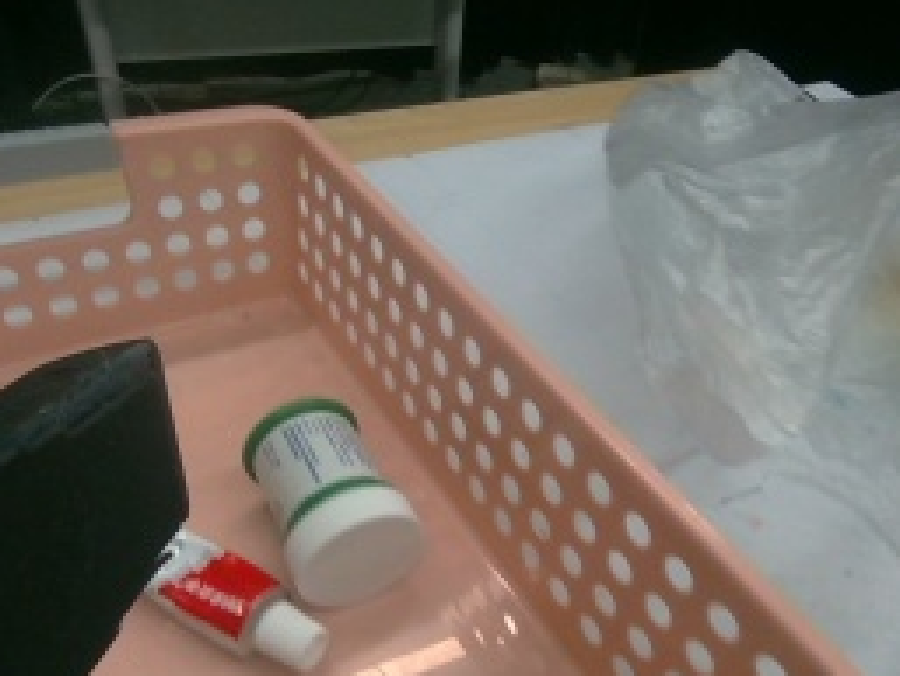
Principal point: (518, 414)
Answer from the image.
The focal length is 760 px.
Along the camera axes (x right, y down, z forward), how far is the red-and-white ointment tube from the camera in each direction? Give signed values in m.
(-0.087, 0.049, 0.214)
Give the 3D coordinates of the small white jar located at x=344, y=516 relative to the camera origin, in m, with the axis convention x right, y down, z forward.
(-0.048, 0.028, 0.211)
